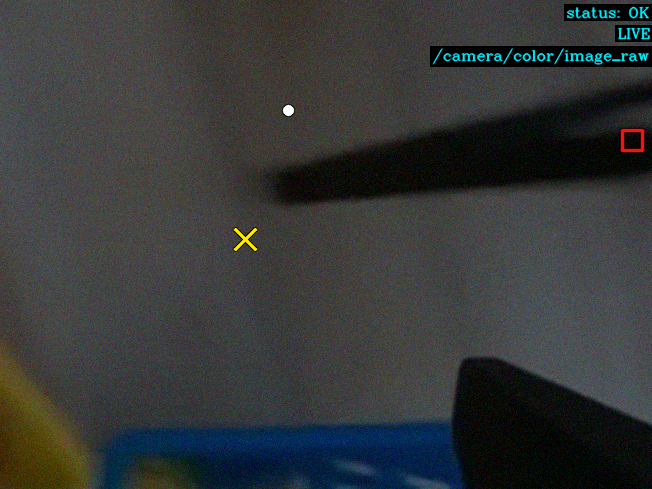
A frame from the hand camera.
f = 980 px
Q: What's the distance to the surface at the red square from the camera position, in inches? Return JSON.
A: {"result_in": 8.0}
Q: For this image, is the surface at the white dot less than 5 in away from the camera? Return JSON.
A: {"result": false}
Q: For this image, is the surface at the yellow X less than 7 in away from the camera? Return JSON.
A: {"result": false}
